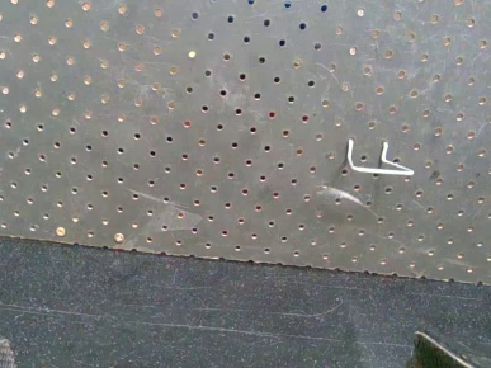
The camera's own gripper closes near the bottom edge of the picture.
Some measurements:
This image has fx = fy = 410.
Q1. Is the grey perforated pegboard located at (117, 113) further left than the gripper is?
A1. yes

